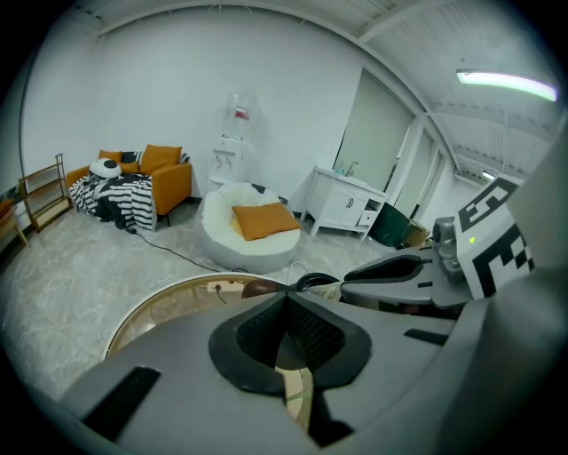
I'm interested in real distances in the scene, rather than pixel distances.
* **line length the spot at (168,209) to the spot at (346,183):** 1.86 m
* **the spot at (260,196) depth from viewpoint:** 1.37 m
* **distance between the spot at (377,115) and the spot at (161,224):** 3.21 m
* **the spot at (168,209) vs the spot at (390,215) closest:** the spot at (168,209)
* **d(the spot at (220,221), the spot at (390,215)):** 2.33 m
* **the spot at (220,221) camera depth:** 0.93 m
